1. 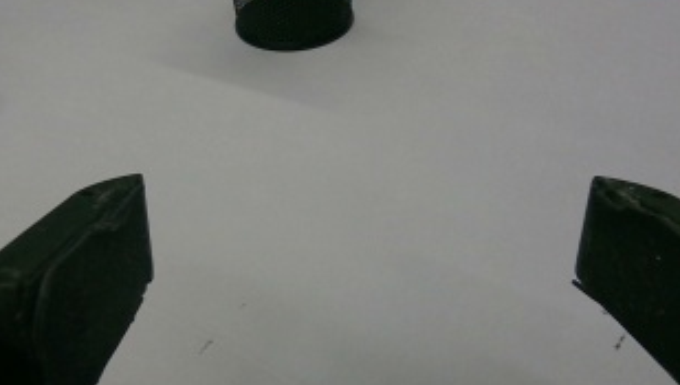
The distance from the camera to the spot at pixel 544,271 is 188 mm.
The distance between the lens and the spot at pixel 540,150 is 233 mm.
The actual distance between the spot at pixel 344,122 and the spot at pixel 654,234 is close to 187 mm.
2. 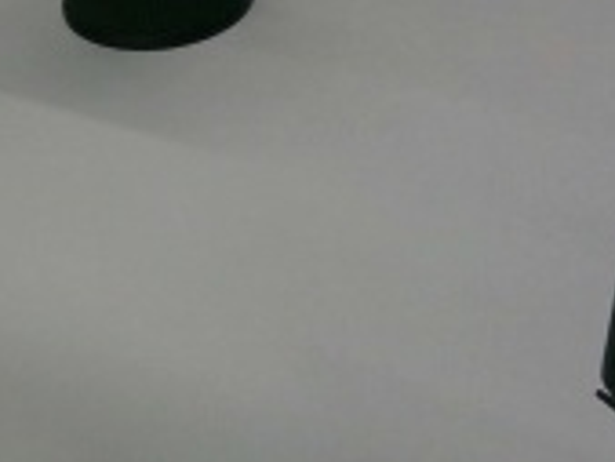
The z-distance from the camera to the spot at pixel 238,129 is 272 mm.
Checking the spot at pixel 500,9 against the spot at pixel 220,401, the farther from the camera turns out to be the spot at pixel 500,9.
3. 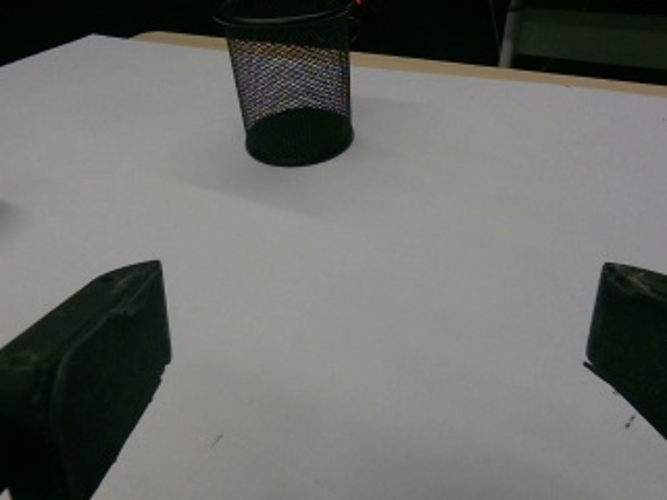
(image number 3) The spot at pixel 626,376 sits 81 mm from the camera.
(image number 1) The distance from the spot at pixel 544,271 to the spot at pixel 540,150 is 70 mm.
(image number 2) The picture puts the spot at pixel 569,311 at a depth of 221 mm.
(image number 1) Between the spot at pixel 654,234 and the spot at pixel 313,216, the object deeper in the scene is the spot at pixel 313,216.
